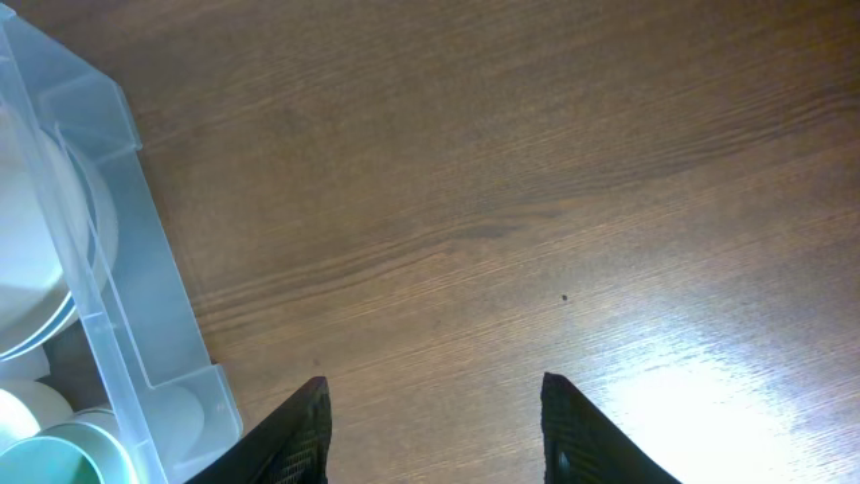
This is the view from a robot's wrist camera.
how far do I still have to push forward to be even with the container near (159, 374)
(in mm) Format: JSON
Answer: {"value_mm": 226}
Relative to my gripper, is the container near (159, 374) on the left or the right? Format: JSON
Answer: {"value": "left"}
